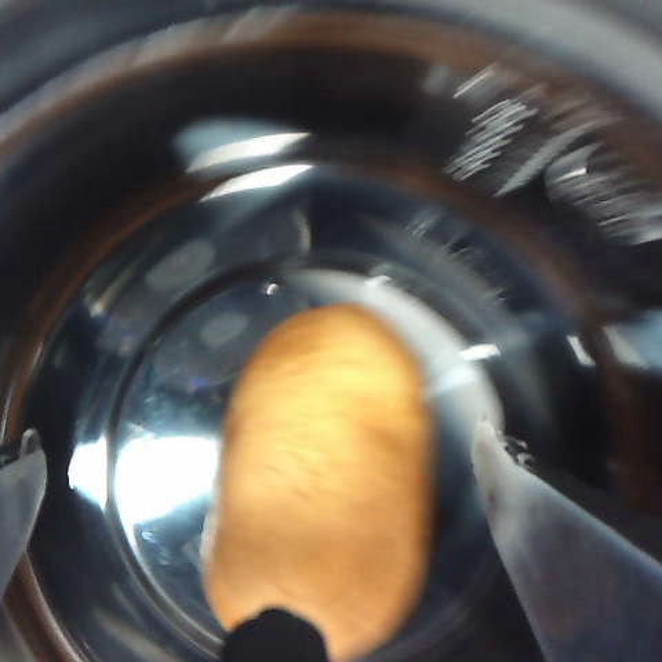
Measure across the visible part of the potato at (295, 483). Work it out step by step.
Actual size ~ 5.2 cm
Edge pixels: (217, 483), (430, 483)
Apparent size = 430 - 217 = 213 px
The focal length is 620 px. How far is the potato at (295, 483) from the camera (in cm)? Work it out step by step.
Depth = focal length * actual size / apparent size = 620 * 5.2 / 213 = 15.1 cm
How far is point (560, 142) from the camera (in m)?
0.14
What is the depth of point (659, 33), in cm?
12.5
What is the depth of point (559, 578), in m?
0.10
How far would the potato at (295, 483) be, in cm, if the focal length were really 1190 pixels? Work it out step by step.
Depth = focal length * actual size / apparent size = 1190 * 5.2 / 213 = 29.1 cm
